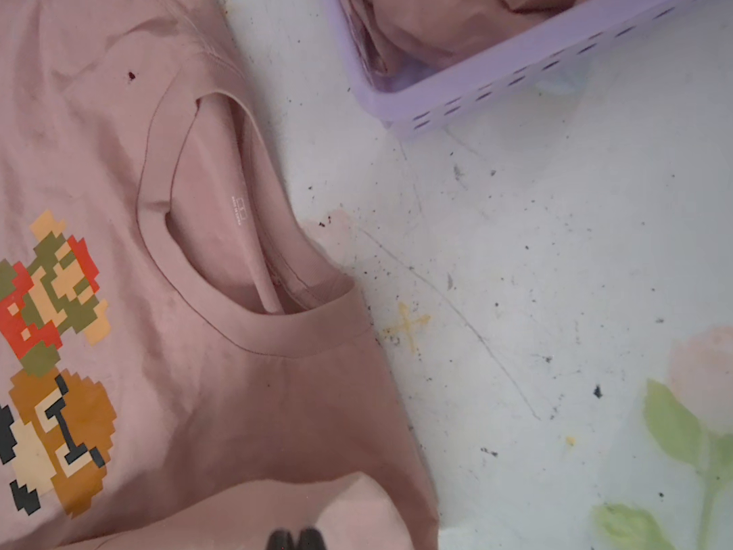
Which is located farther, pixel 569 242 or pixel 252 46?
pixel 252 46

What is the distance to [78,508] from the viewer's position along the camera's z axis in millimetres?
289

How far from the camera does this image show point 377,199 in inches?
10.30

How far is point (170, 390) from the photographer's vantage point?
0.281 m

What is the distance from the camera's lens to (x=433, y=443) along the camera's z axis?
10.11 inches

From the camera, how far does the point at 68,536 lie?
290 mm

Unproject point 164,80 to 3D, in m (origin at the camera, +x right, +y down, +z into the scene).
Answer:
(-0.129, -0.115, 0.276)

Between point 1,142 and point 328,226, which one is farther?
point 1,142

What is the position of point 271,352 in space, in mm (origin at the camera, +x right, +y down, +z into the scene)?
(-59, 45, 270)

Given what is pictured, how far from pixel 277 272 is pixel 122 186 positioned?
12.4cm

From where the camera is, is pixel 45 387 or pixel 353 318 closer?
pixel 353 318

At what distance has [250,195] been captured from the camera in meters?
0.272

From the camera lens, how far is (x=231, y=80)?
25.9 cm

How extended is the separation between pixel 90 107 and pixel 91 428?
0.683 ft

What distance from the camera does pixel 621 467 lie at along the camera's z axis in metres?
0.244

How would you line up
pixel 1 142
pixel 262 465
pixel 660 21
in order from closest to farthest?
pixel 660 21
pixel 262 465
pixel 1 142

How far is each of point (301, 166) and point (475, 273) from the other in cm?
11.4

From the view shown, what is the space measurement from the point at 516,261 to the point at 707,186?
86 mm

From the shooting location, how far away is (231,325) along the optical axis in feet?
0.902

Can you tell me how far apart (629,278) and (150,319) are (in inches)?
10.74

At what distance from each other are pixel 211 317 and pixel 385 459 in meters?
0.132

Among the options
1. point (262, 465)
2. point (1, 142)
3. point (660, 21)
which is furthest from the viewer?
point (1, 142)

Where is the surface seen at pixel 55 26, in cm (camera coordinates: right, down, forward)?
(-21.8, -16.3, 29.3)
